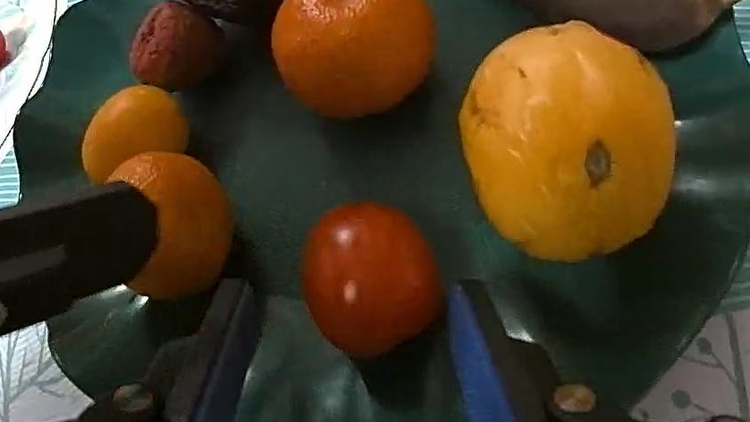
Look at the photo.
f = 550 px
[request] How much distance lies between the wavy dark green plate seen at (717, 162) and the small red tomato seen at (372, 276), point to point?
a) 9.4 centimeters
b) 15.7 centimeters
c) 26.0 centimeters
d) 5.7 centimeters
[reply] a
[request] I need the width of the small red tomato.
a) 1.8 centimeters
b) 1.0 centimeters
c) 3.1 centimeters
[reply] c
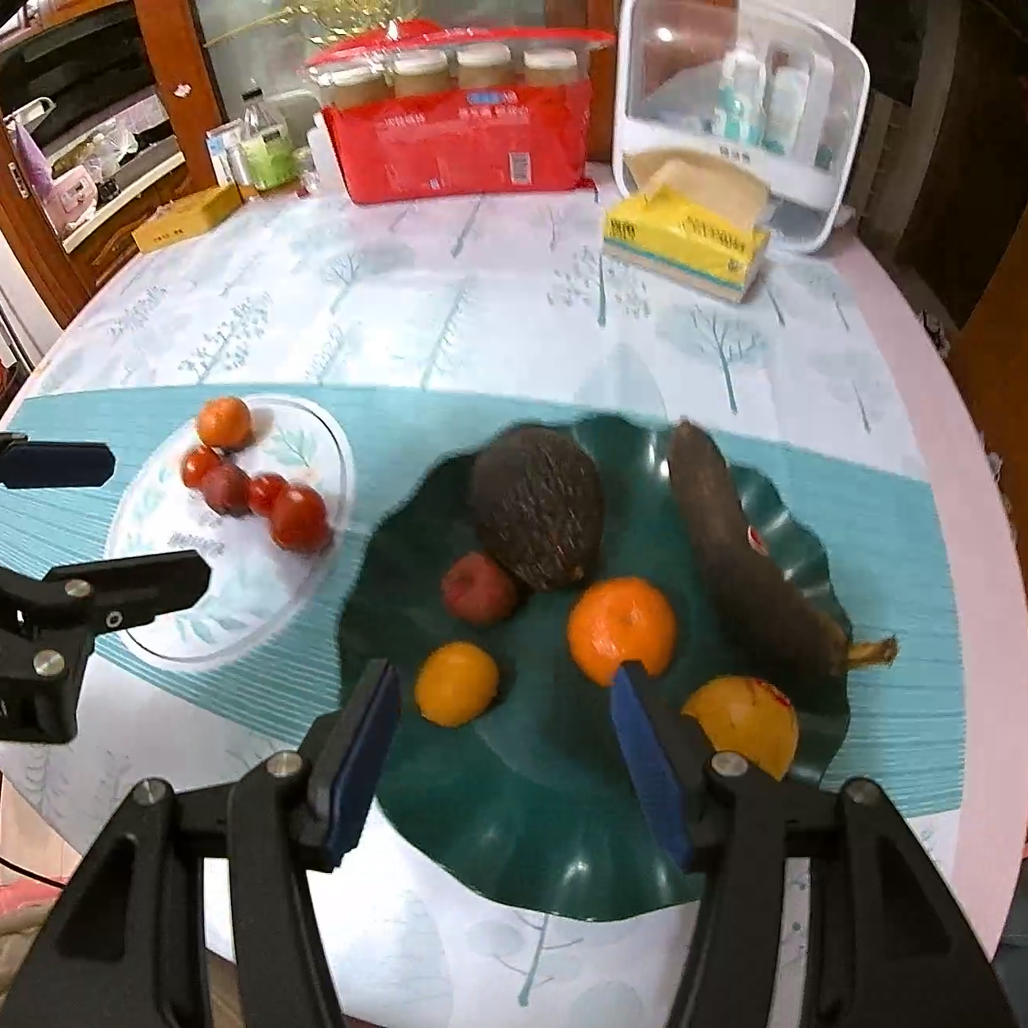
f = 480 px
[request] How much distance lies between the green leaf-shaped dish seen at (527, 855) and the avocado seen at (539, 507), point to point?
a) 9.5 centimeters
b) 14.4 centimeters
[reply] b
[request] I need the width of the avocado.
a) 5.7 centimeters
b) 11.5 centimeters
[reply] a
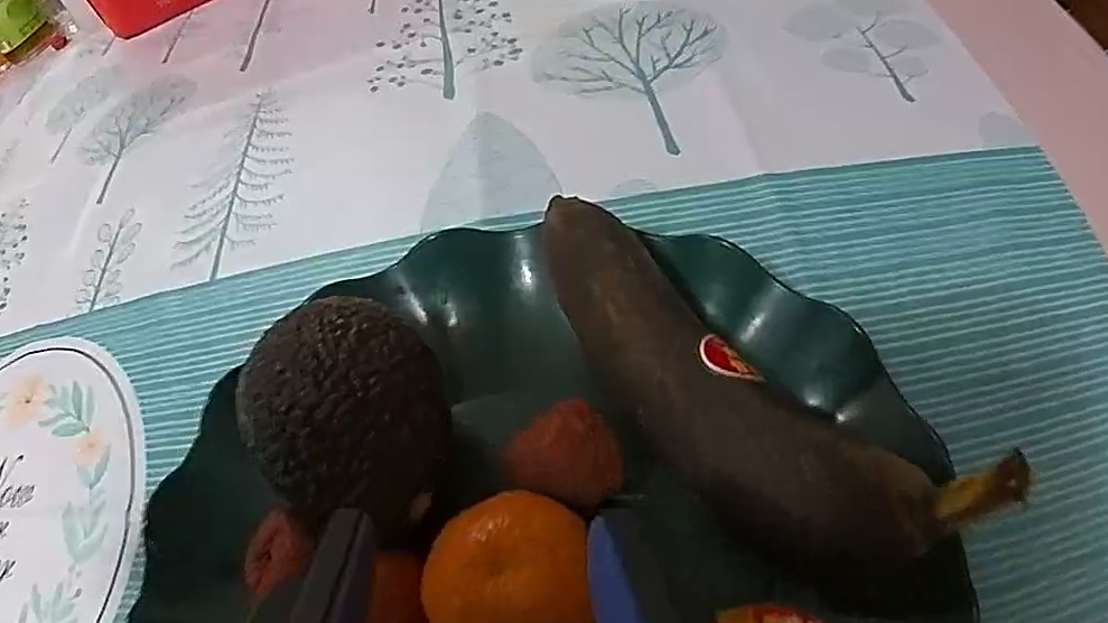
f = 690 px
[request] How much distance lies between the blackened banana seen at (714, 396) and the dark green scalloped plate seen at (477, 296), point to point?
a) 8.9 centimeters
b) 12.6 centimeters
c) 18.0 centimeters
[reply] a
